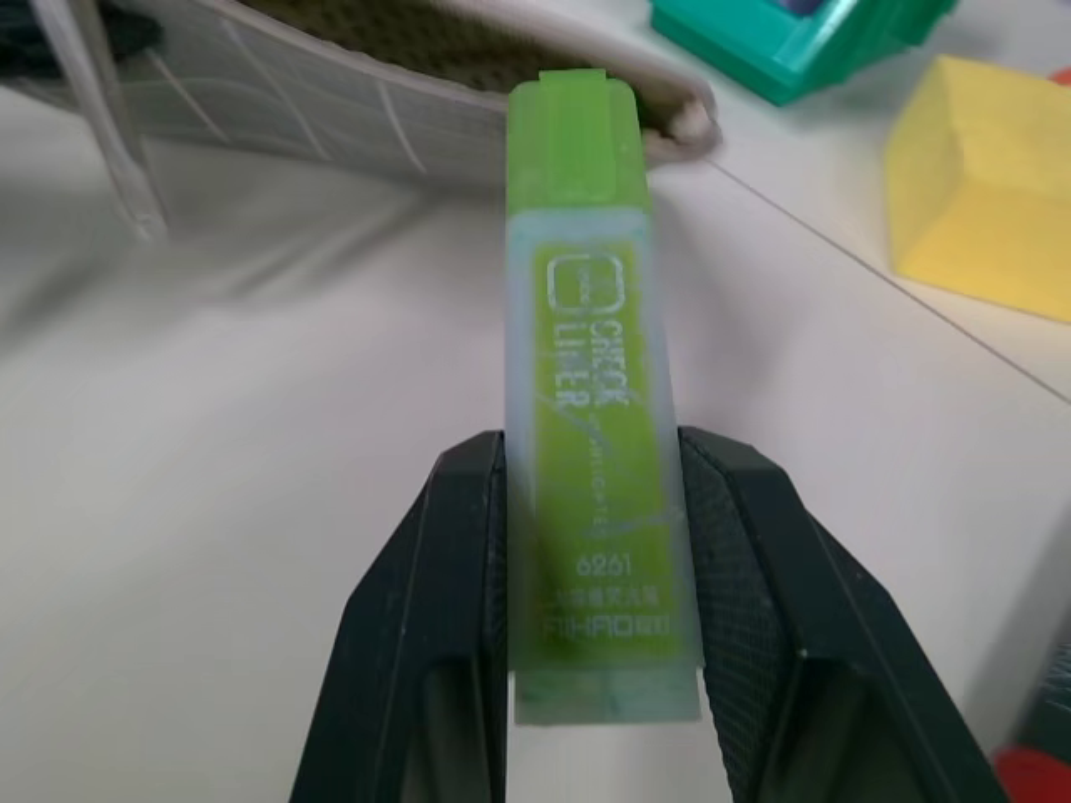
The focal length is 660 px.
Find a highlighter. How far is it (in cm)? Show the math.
Position in the image: (593, 435)
Endpoints: (506, 398), (672, 395)
Apparent span = sqrt((672 - 506)^2 + (398 - 395)^2) = 166 px
Real span: about 2.2 cm
Depth = focal length * real span / apparent span = 660 * 2.2 / 166 = 8.7 cm
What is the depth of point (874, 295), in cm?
27.1
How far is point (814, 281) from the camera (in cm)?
27.1
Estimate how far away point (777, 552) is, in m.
0.064
